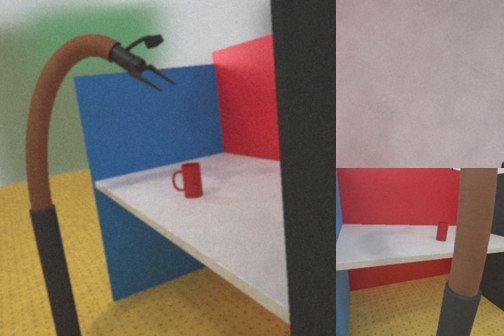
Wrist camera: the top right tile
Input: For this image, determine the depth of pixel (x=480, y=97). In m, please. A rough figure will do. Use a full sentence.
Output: The distance from the camera to pixel (x=480, y=97) is 0.55 m.
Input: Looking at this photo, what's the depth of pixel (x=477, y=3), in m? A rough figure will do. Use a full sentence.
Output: The camera is separated from pixel (x=477, y=3) by 0.61 m.
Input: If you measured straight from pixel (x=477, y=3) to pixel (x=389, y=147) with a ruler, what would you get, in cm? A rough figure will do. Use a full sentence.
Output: A straight line from pixel (x=477, y=3) to pixel (x=389, y=147) would be 28 cm long.
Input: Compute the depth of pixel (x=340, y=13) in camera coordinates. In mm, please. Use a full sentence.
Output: In camera coordinates, pixel (x=340, y=13) has a depth of 594 mm.
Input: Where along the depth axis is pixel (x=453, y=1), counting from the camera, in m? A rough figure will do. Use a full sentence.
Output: The z-distance from the camera to pixel (x=453, y=1) is 0.61 m.
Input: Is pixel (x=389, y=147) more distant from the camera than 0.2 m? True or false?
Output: true
